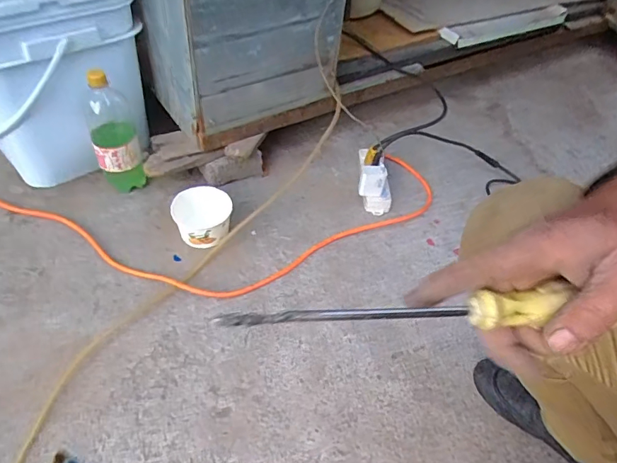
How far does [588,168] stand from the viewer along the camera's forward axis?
1.07 metres

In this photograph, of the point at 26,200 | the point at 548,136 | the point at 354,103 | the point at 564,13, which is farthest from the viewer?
the point at 564,13

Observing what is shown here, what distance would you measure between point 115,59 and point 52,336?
47.7cm

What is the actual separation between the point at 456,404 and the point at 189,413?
14.94 inches

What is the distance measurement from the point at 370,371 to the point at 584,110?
40.94 inches

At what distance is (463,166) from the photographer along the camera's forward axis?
1017 mm

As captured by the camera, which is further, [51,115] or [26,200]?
[26,200]

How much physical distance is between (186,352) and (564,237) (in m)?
0.56

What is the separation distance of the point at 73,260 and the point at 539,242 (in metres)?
0.74

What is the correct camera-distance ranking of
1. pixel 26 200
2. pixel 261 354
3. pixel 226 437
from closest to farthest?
1. pixel 226 437
2. pixel 261 354
3. pixel 26 200

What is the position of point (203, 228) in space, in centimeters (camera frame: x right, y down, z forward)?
(-17.9, -0.5, 76.2)

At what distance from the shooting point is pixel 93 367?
64.2cm

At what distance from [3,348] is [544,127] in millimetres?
1253

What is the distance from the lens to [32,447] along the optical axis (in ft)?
1.87

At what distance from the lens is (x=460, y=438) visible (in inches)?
24.02

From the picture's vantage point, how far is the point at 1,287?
714 millimetres

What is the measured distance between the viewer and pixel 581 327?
9.66 inches

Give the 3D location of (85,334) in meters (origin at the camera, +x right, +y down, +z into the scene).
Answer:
(-0.335, 0.155, 0.671)

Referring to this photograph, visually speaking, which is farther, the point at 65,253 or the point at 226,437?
the point at 65,253

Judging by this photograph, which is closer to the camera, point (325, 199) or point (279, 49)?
point (279, 49)

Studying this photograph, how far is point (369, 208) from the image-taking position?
0.89 meters

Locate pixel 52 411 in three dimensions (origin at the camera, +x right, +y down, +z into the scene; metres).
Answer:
(-0.345, 0.243, 0.603)

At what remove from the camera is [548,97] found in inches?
49.73
